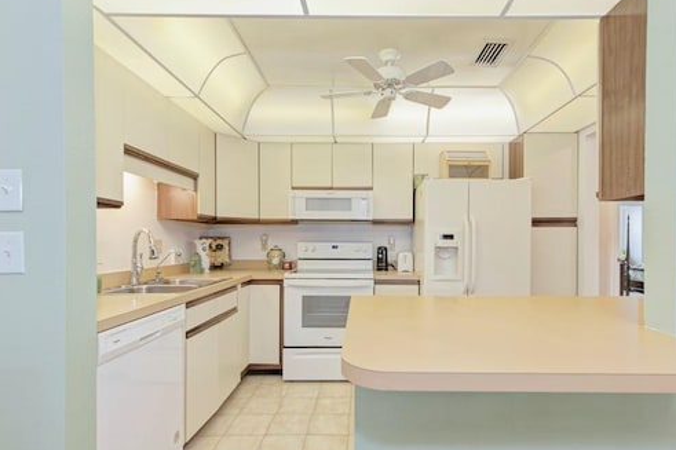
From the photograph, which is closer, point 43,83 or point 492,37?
point 43,83

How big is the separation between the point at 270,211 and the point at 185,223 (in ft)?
2.42

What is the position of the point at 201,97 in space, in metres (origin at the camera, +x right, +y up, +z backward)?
(-0.90, 0.85, -2.97)

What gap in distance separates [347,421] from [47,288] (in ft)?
6.67

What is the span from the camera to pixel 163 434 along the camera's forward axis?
78.5 inches

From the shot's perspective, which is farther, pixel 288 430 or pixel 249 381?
pixel 249 381

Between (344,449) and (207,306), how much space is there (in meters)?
1.18

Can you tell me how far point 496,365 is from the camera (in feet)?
2.58

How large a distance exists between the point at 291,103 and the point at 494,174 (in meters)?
1.90

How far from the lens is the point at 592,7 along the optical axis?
172 centimetres

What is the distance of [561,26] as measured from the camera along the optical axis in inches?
96.5

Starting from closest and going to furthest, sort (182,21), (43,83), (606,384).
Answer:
(606,384) < (43,83) < (182,21)

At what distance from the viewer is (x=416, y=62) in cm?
316

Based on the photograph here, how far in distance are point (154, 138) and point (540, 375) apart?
2.58 m

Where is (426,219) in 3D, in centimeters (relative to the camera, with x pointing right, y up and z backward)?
(68, 4, -315)

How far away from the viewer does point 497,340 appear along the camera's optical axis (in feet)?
3.22

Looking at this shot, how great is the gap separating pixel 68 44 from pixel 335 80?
252 centimetres

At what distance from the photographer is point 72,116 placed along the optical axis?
1200 millimetres

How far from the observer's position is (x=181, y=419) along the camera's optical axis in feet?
7.21

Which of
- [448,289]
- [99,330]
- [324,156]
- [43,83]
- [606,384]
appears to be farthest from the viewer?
[324,156]

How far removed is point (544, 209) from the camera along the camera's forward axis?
11.0 ft

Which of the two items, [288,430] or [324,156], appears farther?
[324,156]

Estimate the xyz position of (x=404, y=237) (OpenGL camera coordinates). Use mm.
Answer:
(661, -129, -4103)
